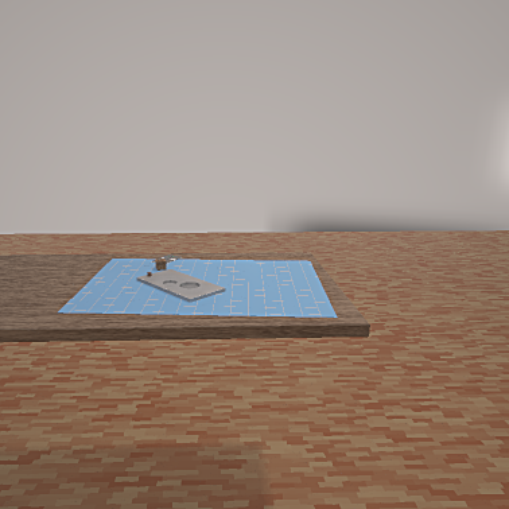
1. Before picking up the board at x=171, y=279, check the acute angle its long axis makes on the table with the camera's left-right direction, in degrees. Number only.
43
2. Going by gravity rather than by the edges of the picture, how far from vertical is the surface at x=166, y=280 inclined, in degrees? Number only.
89
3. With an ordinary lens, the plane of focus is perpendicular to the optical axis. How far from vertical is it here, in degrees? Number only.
15
